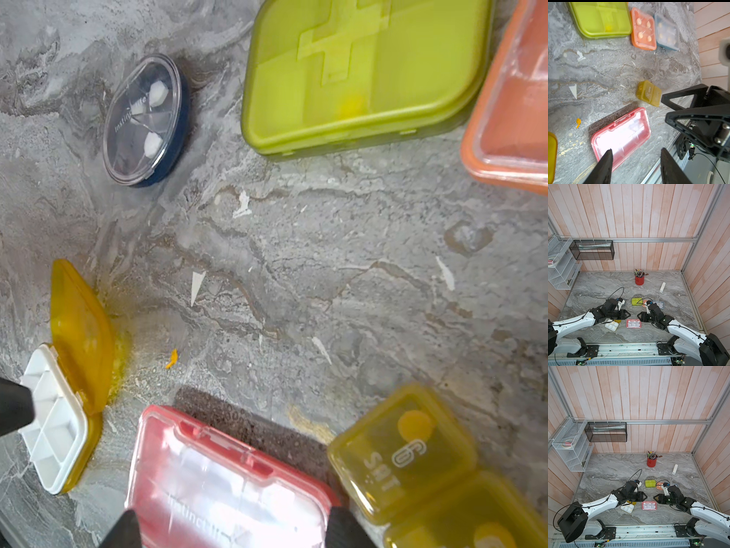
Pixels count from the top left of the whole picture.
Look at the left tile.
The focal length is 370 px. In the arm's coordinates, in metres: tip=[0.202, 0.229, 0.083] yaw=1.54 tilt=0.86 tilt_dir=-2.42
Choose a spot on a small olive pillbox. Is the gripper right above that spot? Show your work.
Small olive pillbox: at (443, 509)
Spot straight below the gripper: (348, 473)
Gap right in the picture ≈ 0.039 m
Gap up in the picture ≈ 0.001 m
Picture right, in the arm's axes = (cos(yaw), sin(yaw)) = (cos(1.54), sin(1.54)) = (0.031, 1.000)
Picture up, in the arm's axes = (-sin(yaw), cos(yaw)) = (-1.000, 0.031)
Move = gap right × picture right + gap up × picture up = 0.039 × (0.031, 1.000) + 0.001 × (-1.000, 0.031) = (0.000, 0.039) m
Target = tip + move = (0.202, 0.229) + (0.000, 0.039) = (0.202, 0.268) m
Distance to move = √(0.000² + 0.039²) = 0.039 m
Lined up (within 0.02 m)? 0.039 ≥ 0.02, so no
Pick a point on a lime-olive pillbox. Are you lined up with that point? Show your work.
Lime-olive pillbox: at (358, 73)
Spot straight below the gripper: (348, 473)
Gap right in the picture ≈ 0.018 m
Gap up in the picture ≈ 0.146 m
Picture right, in the arm's axes = (cos(yaw), sin(yaw)) = (cos(1.54), sin(1.54)) = (0.031, 1.000)
Picture up, in the arm's axes = (-sin(yaw), cos(yaw)) = (-1.000, 0.031)
Move = gap right × picture right + gap up × picture up = 0.018 × (0.031, 1.000) + 0.146 × (-1.000, 0.031) = (-0.145, 0.023) m
Target = tip + move = (0.202, 0.229) + (-0.145, 0.023) = (0.057, 0.252) m
Distance to move = √((-0.145)² + 0.023²) = 0.147 m
Lined up (within 0.02 m)? 0.147 ≥ 0.02, so no
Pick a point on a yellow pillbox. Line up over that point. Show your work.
Yellow pillbox: at (81, 333)
Spot straight below the gripper: (348, 473)
Gap right in the picture ≈ -0.189 m
Gap up in the picture ≈ 0.063 m
Picture right, in the arm's axes = (cos(yaw), sin(yaw)) = (cos(1.54), sin(1.54)) = (0.031, 1.000)
Picture up, in the arm's axes = (-sin(yaw), cos(yaw)) = (-1.000, 0.031)
Move = gap right × picture right + gap up × picture up = -0.189 × (0.031, 1.000) + 0.063 × (-1.000, 0.031) = (-0.069, -0.187) m
Target = tip + move = (0.202, 0.229) + (-0.069, -0.187) = (0.133, 0.042) m
Distance to move = √((-0.069)² + (-0.187)²) = 0.199 m
Already lined up (within 0.02 m)? 0.199 ≥ 0.02, so no
